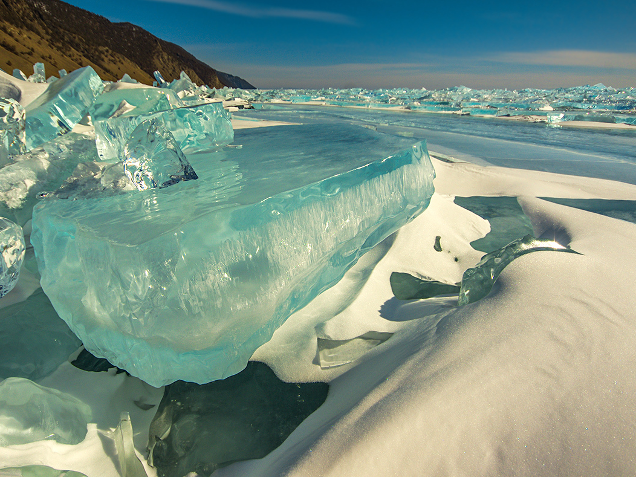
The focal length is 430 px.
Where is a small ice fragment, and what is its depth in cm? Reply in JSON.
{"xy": [497, 263], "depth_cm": 168.8}
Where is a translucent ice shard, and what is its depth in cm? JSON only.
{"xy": [223, 245], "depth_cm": 144.1}
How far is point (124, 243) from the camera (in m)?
1.320
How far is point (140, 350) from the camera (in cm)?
140.9
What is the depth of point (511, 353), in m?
1.243
